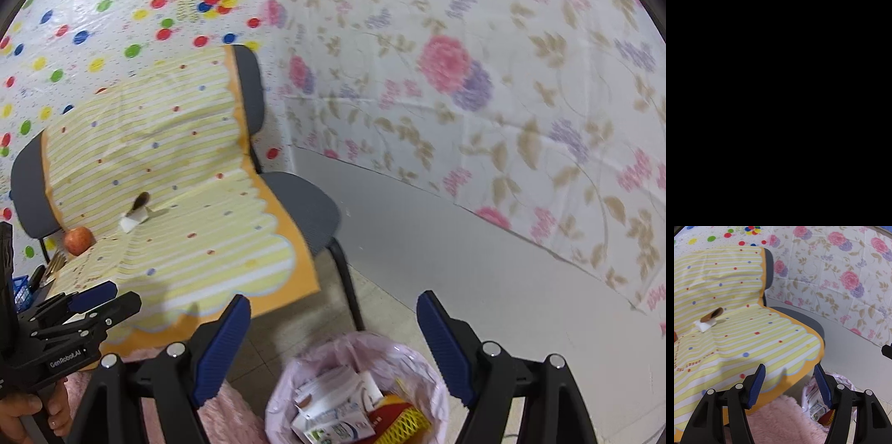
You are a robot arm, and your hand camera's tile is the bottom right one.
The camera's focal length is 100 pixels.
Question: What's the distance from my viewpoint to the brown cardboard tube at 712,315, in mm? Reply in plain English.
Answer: The brown cardboard tube at 712,315 appears at a camera distance of 282 mm.

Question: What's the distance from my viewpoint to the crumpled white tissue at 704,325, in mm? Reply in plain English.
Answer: The crumpled white tissue at 704,325 appears at a camera distance of 281 mm.

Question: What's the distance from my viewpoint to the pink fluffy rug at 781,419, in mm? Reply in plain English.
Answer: The pink fluffy rug at 781,419 appears at a camera distance of 153 mm.

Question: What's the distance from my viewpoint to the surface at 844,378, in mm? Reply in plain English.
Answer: The surface at 844,378 appears at a camera distance of 385 mm.

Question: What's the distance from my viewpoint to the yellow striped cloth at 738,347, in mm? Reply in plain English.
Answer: The yellow striped cloth at 738,347 appears at a camera distance of 246 mm.

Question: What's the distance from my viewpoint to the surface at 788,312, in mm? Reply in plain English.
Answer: The surface at 788,312 appears at a camera distance of 453 mm.

